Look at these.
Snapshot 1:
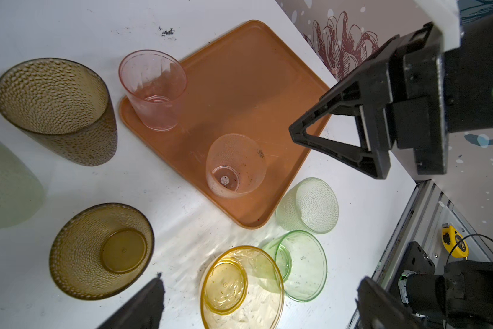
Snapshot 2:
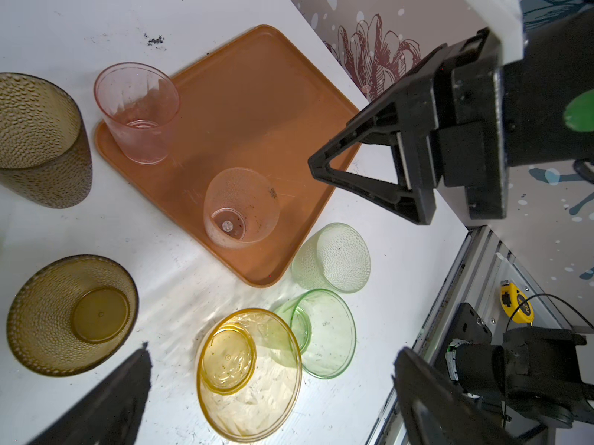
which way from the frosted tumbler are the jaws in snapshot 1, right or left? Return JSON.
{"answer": "right"}

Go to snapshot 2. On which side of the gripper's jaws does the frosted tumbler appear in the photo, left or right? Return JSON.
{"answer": "left"}

